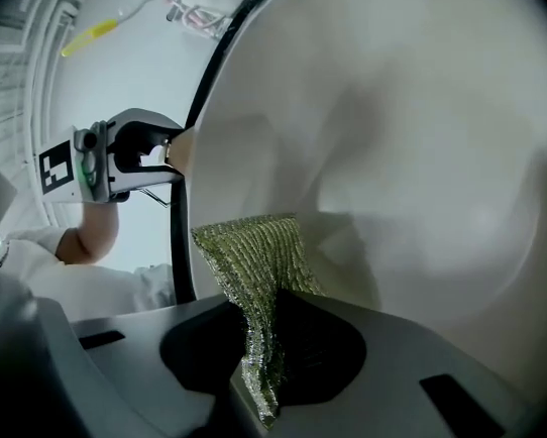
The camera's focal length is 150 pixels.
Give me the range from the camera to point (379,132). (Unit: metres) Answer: 0.089
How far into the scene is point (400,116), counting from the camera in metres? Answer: 0.076
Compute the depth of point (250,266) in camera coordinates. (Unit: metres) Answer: 0.093
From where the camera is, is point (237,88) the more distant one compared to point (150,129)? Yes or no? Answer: No.
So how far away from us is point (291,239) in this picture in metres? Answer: 0.111
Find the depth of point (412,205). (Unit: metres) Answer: 0.078
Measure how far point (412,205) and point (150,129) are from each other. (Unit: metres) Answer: 0.266
